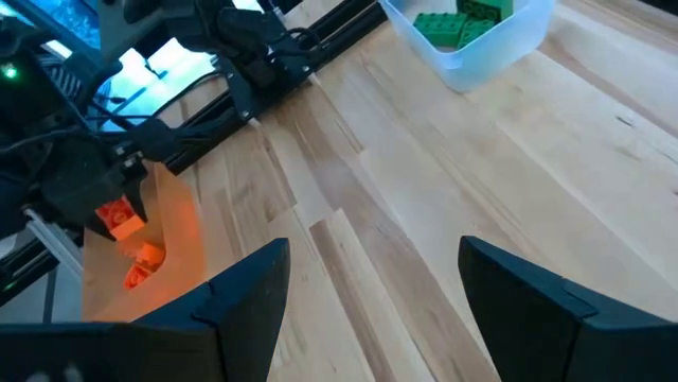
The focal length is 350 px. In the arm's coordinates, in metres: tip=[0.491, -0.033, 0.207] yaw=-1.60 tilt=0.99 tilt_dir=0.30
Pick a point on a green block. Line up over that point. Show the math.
Green block: pixel (439, 25)
Where the gripper would land: (475, 342)
Offset right in the picture ≈ 0.029 m, ignoring height (the point only appears left of the landing spot because of the viewpoint)
Offset up in the picture ≈ 0.342 m
Picture right, in the arm's axes = (cos(yaw), sin(yaw)) = (cos(-1.60), sin(-1.60)) = (-0.029, -1.000)
Picture up, in the arm's axes = (-sin(yaw), cos(yaw)) = (1.000, -0.029)
Move = offset right × picture right + offset up × picture up = 0.029 × (-0.029, -1.000) + 0.342 × (1.000, -0.029) = (0.341, -0.039) m
Goal = tip + move = (0.491, -0.033) + (0.341, -0.039) = (0.832, -0.072) m
Length of the move = √(0.341² + (-0.039)²) = 0.343 m
Lined up already (within 0.02 m)? 0.343 ≥ 0.02, so no
